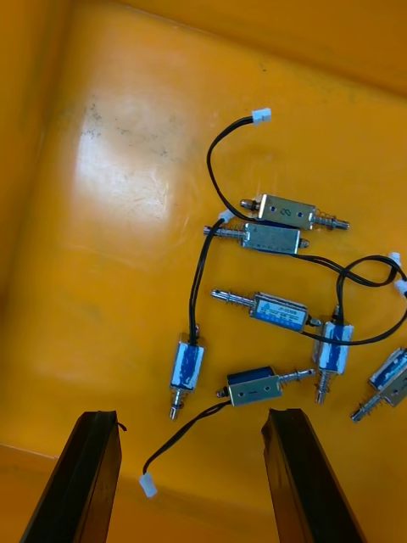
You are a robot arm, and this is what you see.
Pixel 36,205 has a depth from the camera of 7.5 inches.
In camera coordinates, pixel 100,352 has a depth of 7.9 inches.
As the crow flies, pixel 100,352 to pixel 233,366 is 3.2 inches.
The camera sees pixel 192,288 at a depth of 7.0 inches.
